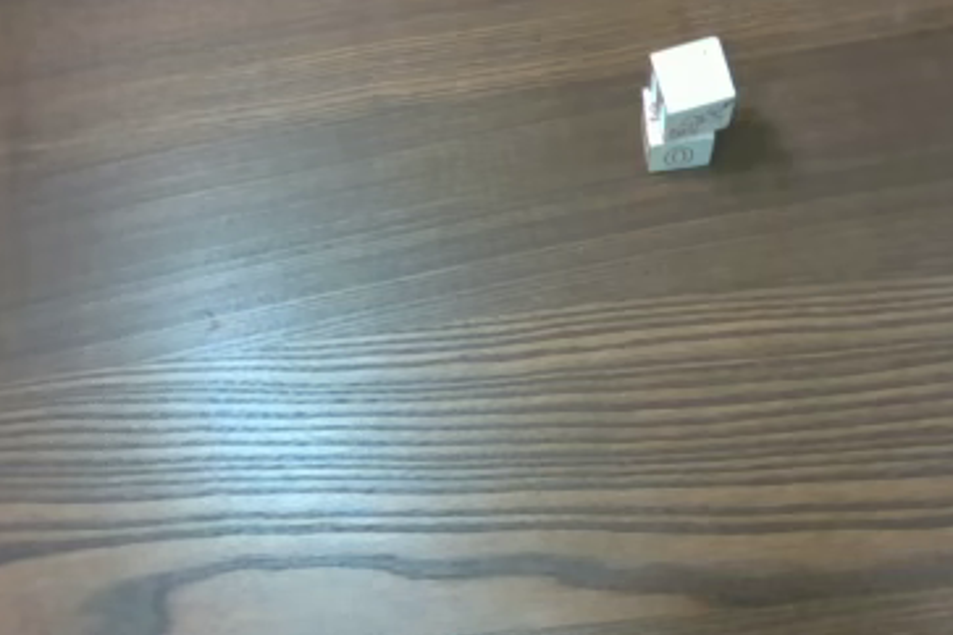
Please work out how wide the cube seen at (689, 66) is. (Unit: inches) about 1.2 inches
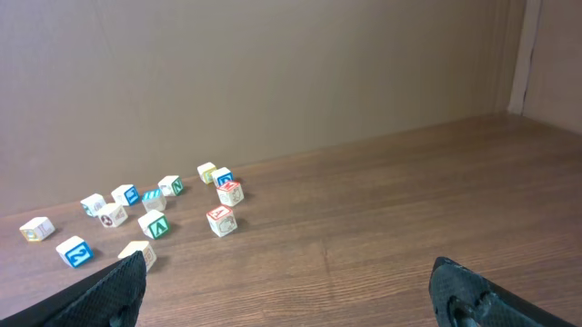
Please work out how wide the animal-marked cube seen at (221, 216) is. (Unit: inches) about 1.5 inches
